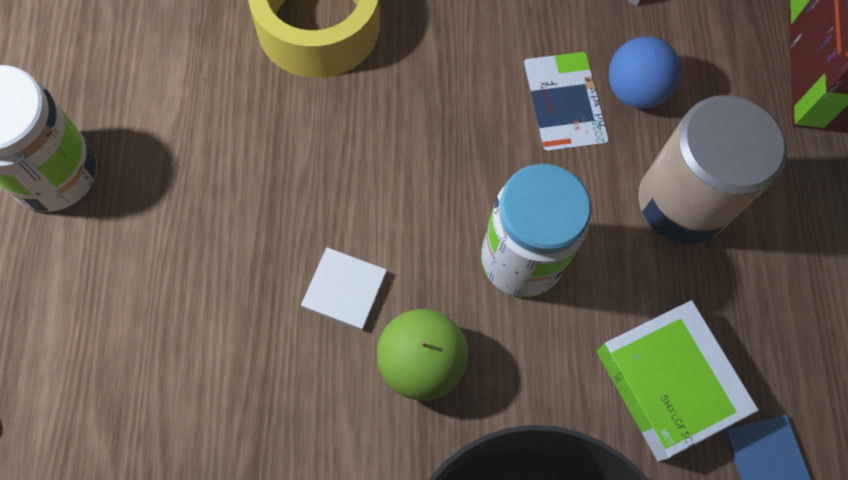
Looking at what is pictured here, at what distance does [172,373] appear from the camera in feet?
2.01

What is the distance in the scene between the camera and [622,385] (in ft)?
1.98

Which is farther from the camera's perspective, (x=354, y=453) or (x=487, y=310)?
(x=487, y=310)

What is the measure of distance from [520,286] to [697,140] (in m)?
0.16

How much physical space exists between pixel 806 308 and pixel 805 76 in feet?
0.62

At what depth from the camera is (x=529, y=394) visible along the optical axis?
615 mm

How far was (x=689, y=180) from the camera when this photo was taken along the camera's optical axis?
573 millimetres

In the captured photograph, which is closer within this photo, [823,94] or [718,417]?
[718,417]

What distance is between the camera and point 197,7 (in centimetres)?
71.7

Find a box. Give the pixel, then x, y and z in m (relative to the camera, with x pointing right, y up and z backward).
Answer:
[676, 381], at (0.178, -0.100, -0.592)

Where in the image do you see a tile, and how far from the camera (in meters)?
(344, 289), 0.628 meters

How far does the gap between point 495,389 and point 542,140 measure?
0.680ft

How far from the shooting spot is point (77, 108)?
681mm

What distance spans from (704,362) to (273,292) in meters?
0.32

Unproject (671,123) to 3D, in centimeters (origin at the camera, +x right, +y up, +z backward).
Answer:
(20.5, 9.6, -69.4)

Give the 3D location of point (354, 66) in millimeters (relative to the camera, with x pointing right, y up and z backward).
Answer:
(-58, 145, -701)

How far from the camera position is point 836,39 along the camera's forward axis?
636 millimetres

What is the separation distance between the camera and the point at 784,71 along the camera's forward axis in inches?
28.14

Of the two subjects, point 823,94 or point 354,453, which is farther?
point 823,94
